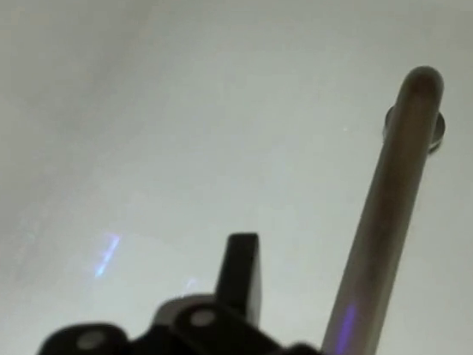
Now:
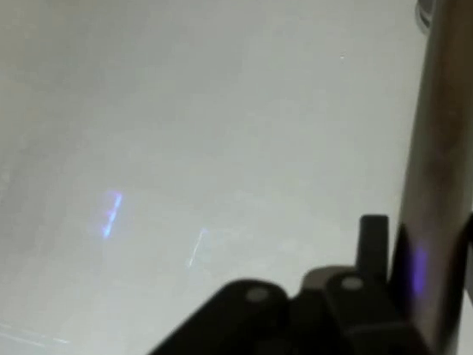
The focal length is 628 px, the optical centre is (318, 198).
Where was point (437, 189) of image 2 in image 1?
[362, 279]
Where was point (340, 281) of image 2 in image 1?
on the gripper
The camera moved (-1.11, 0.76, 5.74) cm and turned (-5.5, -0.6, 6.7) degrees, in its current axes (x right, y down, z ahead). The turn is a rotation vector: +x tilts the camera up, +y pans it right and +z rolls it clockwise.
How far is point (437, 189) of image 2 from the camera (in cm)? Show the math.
Same point in image 1: (362, 279)
Lens distortion: small
Corrected for the turn = (362, 279) rotated by (5.5, 0.6, -6.7) degrees = (374, 212)
Parallax in x = 374 - 437 = -63 px
Pixels from centre = 374 - 318 = 56 px
Depth = (focal length * move right - pixels from centre * move ahead) / parallax = (628 * (-1.11) - 56 * 5.74) / (-63) = (-697.08 - 321.44) / (-63) = -1018.52 / (-63) = 16.2 cm
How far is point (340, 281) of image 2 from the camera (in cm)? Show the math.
Same point in image 1: it moves with the camera, so can't triangulate
Estimated depth ~ 13.0 cm
